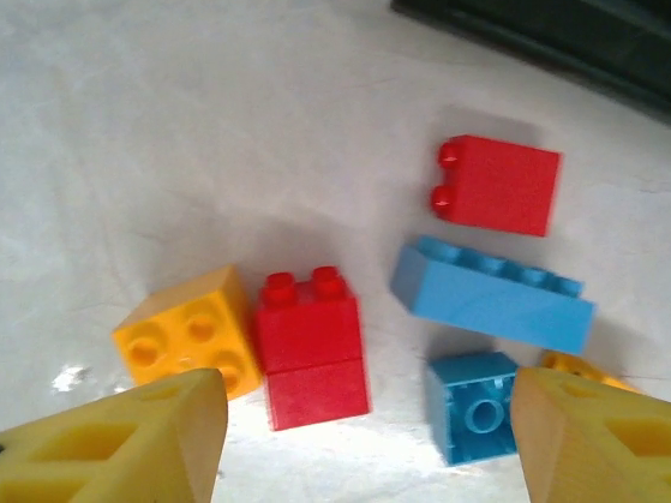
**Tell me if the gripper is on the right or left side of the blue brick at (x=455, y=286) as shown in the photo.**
left

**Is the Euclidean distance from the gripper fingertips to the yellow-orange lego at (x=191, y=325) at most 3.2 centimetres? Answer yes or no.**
no

